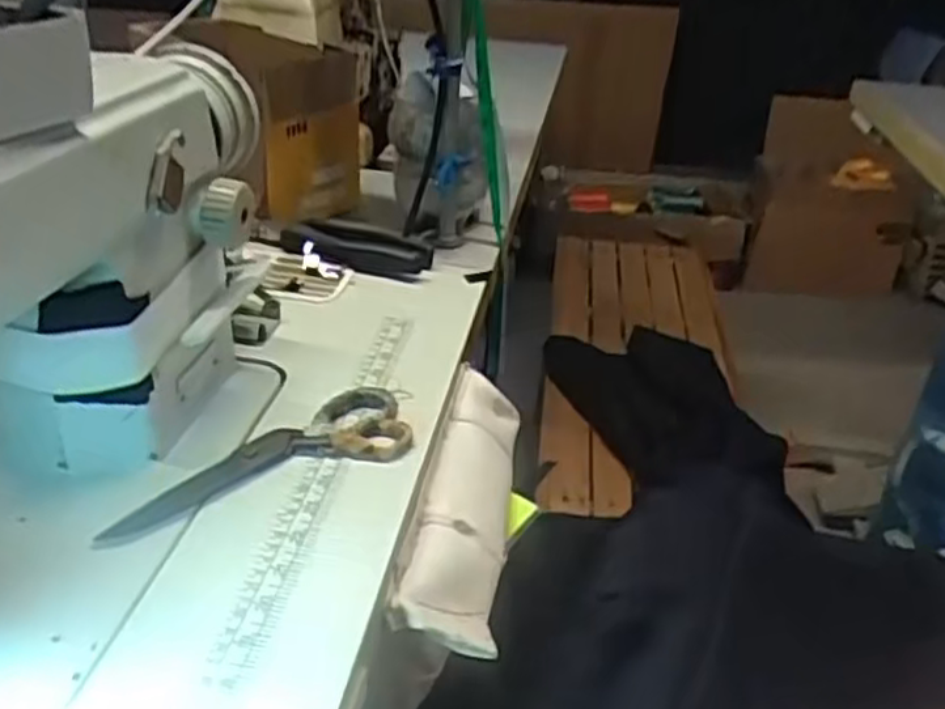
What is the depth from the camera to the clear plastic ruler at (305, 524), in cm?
55.2
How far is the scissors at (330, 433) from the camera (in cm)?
52.9
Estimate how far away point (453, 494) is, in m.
0.549
